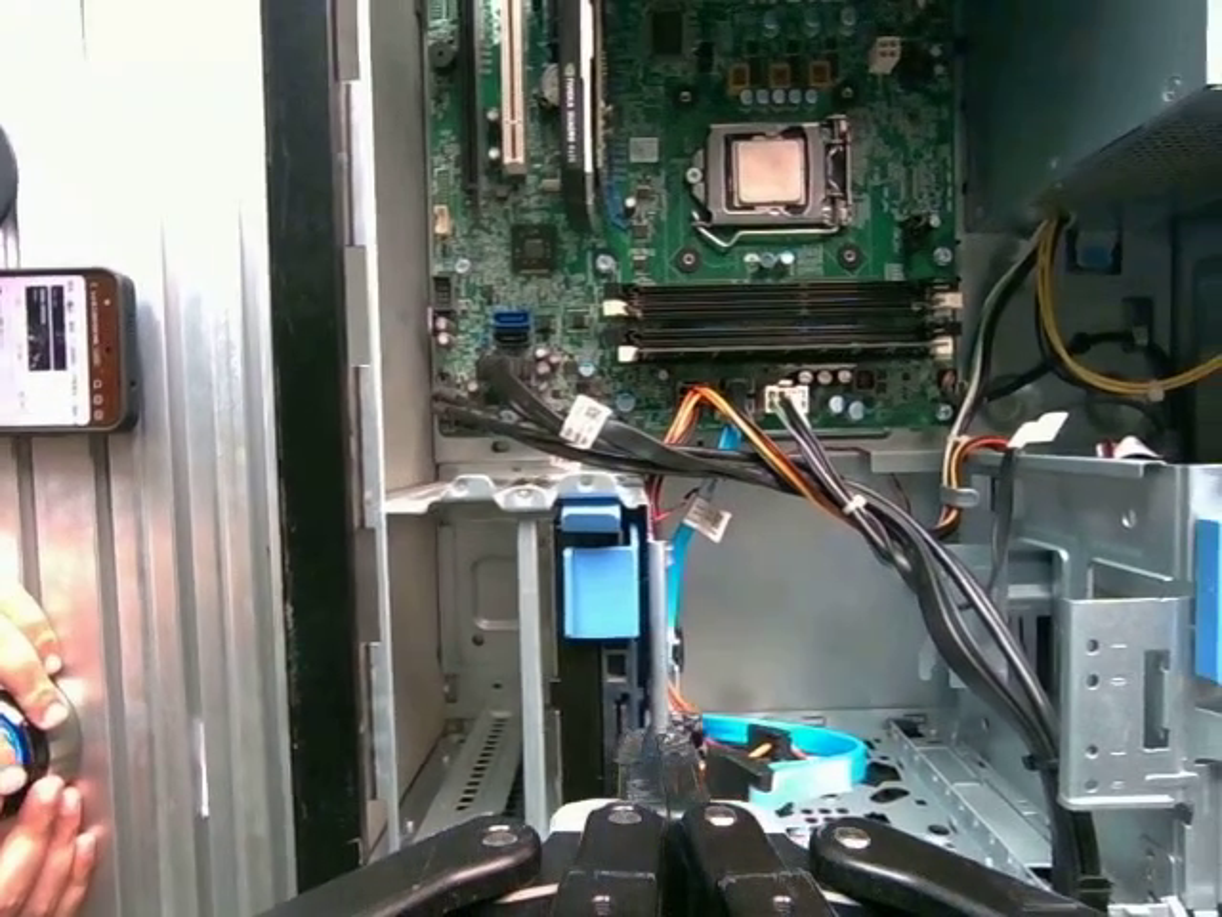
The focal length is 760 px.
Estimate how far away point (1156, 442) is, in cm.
34.9
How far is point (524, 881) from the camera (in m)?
0.102
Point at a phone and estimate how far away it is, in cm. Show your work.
Location: (67, 350)
Edge pixels: (68, 270), (68, 430)
Apparent size = 430 - 270 = 160 px
Real size ≈ 7.7 cm
Depth = focal length * real size / apparent size = 760 * 7.7 / 160 = 36.6 cm
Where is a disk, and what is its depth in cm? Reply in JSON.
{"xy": [598, 572], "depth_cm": 21.6}
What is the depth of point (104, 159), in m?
0.367
